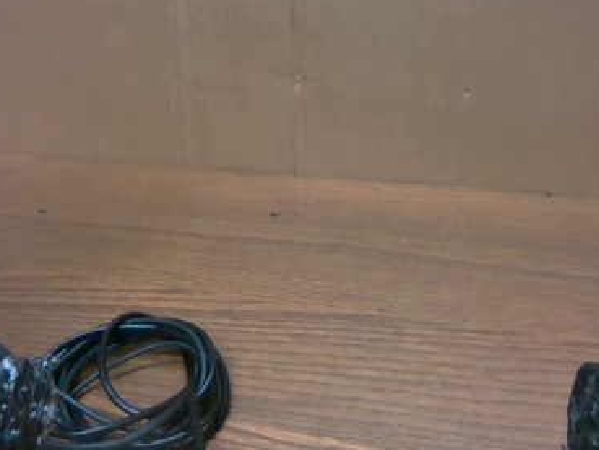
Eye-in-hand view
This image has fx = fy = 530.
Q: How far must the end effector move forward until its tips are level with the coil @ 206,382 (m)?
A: I'd say 0.168m.
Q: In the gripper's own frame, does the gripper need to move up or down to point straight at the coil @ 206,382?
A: Move down.
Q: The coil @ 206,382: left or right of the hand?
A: I'm going with left.
